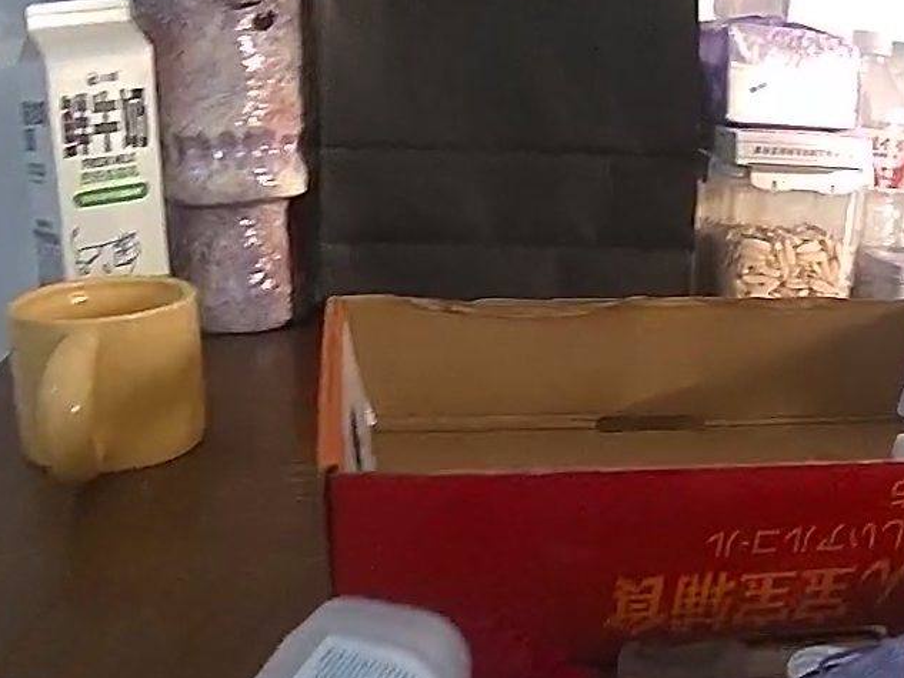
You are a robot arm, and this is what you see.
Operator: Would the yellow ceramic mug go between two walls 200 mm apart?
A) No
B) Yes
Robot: B)
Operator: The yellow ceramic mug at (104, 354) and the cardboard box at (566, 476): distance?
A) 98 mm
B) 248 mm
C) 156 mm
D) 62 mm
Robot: B)
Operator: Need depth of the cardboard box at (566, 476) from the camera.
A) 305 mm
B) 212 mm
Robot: A)
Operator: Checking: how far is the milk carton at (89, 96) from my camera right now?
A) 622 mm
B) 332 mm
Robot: A)
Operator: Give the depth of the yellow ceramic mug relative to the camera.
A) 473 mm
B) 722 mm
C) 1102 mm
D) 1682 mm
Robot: A)
